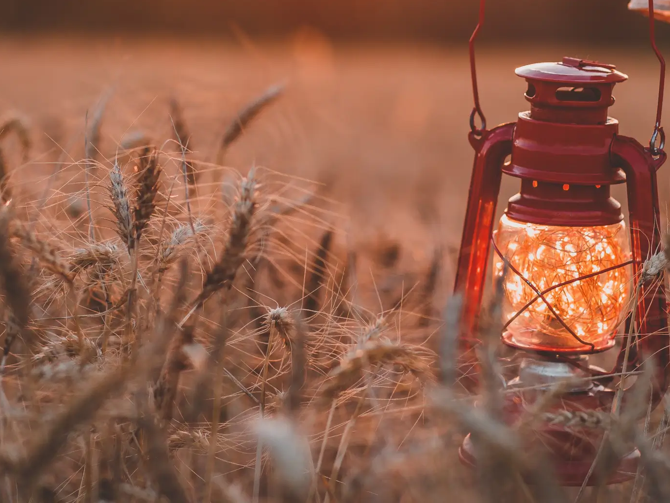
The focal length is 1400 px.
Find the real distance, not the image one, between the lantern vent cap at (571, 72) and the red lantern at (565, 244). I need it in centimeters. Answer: 10.9 centimeters
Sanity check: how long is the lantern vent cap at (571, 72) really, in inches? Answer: 2.4 inches
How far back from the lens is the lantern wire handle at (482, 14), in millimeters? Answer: 836 millimeters
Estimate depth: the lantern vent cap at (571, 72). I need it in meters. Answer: 0.766 meters
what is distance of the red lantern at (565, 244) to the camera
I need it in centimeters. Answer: 81.4 centimeters
